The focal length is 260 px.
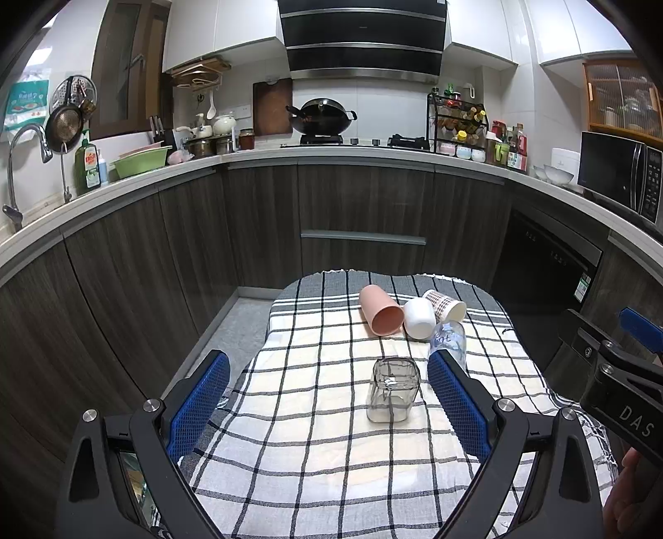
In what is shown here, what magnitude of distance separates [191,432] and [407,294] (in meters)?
0.631

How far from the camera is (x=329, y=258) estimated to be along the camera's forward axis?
1.256 meters

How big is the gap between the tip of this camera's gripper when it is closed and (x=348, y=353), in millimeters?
361

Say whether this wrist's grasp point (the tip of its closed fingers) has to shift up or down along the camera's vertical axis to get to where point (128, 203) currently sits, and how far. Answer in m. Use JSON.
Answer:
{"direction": "up", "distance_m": 0.270}

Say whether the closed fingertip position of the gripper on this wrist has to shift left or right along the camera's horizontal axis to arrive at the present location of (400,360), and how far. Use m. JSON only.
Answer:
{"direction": "right", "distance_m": 0.100}

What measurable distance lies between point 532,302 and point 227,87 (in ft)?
7.019

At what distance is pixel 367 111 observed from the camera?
1333 millimetres

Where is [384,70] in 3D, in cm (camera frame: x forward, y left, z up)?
(108.1, -32.7, 123.6)

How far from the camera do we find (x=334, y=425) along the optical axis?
339mm

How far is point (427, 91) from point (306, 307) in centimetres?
154.8

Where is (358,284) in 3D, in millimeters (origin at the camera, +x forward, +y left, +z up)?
(691, -80, -7)

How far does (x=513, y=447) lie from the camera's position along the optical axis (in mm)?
47

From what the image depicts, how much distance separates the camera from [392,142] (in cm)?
111.3

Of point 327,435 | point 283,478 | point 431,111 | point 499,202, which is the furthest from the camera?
point 431,111

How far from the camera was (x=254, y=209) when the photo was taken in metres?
1.175

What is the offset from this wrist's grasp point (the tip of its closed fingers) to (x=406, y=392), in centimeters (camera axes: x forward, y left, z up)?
(16.7, -10.1, -10.9)

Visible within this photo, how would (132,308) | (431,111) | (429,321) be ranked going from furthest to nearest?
(431,111), (132,308), (429,321)

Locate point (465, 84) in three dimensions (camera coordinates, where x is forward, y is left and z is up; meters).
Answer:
(1.047, -0.850, 1.228)

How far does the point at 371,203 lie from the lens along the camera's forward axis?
3.574 feet

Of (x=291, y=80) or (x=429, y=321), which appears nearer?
(x=429, y=321)

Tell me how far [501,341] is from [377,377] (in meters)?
0.367

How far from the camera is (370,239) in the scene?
117.4 centimetres

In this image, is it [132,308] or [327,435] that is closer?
[327,435]

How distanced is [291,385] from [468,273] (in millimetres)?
1121

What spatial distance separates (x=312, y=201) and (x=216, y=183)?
0.476m

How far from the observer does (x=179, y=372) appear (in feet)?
2.873
